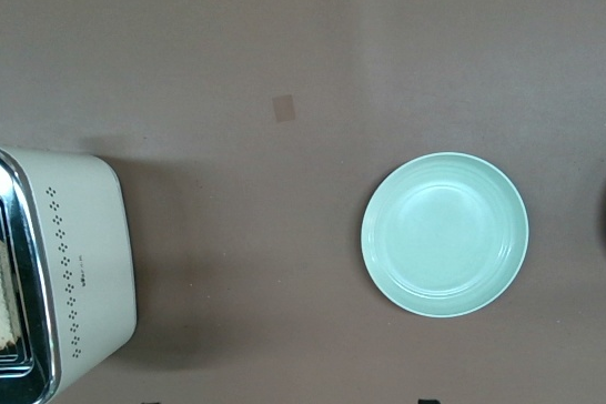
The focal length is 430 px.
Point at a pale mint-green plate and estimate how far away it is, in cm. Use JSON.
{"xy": [445, 222], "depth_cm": 52.9}
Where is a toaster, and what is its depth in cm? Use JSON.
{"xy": [53, 205], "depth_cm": 39.9}
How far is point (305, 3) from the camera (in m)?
0.500
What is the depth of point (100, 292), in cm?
46.1
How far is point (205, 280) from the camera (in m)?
0.557
